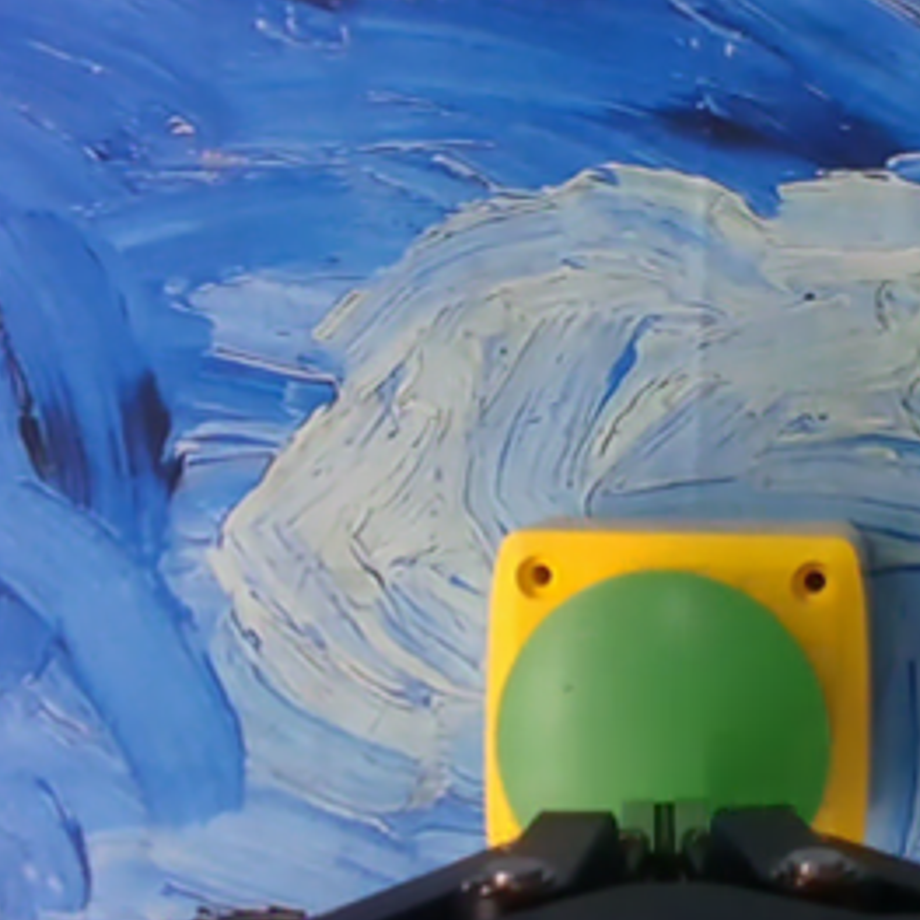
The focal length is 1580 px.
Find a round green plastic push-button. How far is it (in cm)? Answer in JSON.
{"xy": [662, 708], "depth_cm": 26.4}
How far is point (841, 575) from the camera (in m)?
0.29
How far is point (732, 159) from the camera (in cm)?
36.1
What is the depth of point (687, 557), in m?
0.29
